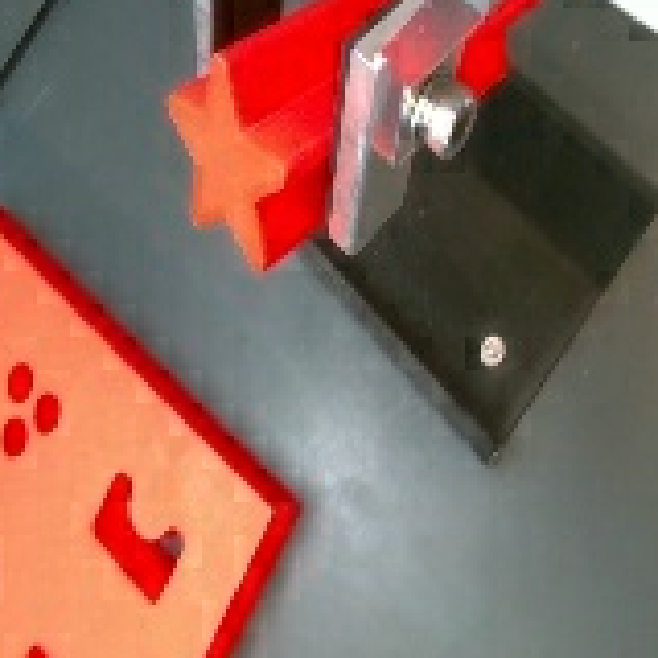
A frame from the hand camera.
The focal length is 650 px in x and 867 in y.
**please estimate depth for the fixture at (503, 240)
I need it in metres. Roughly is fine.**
0.31 metres

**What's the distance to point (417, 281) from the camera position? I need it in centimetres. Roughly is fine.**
31 centimetres

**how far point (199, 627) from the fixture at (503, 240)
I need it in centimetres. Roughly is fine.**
19 centimetres

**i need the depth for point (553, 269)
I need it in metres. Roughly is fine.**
0.30 metres

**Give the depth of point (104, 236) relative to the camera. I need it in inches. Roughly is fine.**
14 inches

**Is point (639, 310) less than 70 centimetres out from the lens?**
Yes

